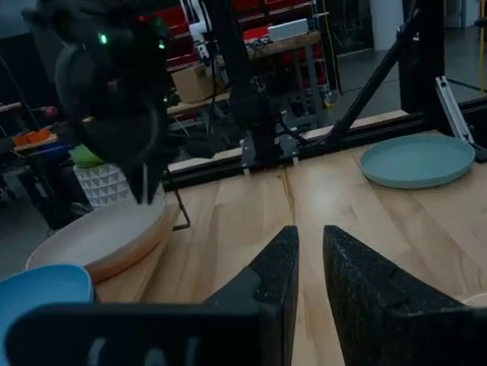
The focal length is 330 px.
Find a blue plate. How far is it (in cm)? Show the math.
Position in the image: (415, 162)
Opposite edges: (360, 161), (473, 161)
Apparent size = 473 - 360 = 113 px
True size ≈ 18.7 cm
Distance = focal length * true size / apparent size = 330 * 18.7 / 113 = 54.6 cm
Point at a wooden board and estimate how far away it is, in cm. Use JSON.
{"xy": [480, 234], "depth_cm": 39.3}
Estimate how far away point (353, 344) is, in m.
0.08
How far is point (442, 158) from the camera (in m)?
0.58
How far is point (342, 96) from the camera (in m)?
3.68
